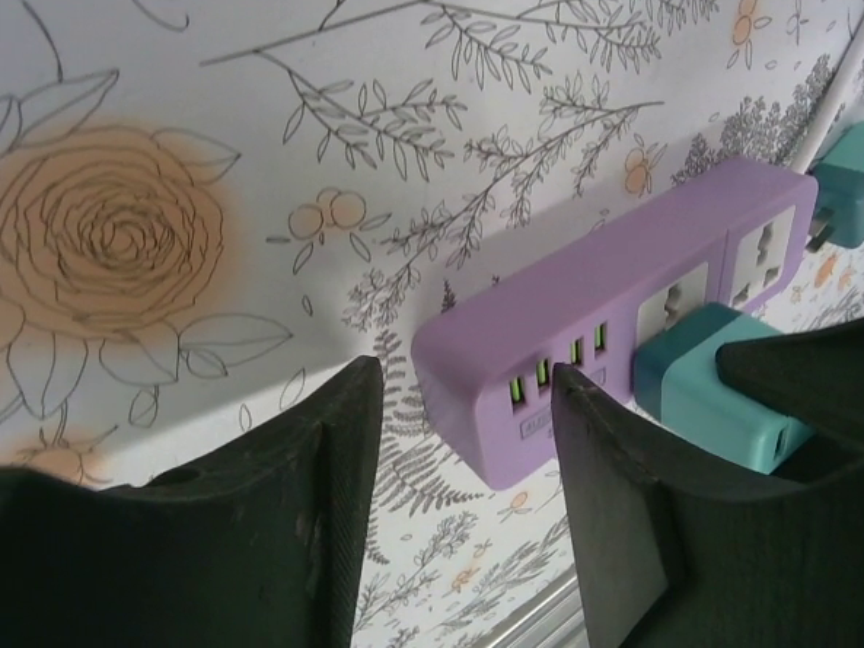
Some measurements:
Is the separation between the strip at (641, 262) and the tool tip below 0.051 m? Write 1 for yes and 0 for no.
0

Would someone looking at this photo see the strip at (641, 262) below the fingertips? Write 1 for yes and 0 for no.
0

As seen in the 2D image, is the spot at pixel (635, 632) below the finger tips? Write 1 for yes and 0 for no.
1

